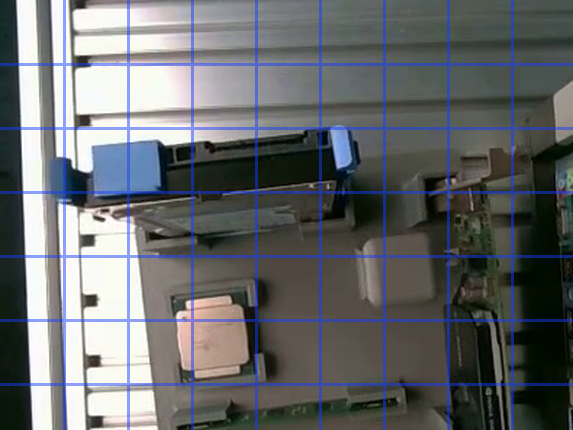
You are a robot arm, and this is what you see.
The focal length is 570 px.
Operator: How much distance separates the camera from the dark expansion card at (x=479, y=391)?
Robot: ~28.8 centimeters
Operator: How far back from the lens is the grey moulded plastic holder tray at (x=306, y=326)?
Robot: ~36.6 centimeters
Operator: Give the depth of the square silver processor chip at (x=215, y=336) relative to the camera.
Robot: ~35.5 centimeters
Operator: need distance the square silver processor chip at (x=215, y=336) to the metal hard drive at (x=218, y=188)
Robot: ~15.3 centimeters
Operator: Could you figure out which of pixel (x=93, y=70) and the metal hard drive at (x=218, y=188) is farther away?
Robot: pixel (x=93, y=70)
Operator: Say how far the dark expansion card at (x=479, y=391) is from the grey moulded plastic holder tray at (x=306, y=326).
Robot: ~12.0 centimeters
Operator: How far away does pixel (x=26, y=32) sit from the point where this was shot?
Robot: ~40.6 centimeters
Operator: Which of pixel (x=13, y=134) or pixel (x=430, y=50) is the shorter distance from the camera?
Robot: pixel (x=430, y=50)
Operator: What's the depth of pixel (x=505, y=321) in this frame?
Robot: ~37.0 centimeters
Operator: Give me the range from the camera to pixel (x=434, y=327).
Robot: ~36.0 centimeters
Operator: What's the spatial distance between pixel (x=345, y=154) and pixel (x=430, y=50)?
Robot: ~21.1 centimeters
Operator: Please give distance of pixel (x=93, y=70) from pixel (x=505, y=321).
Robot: ~32.4 centimeters
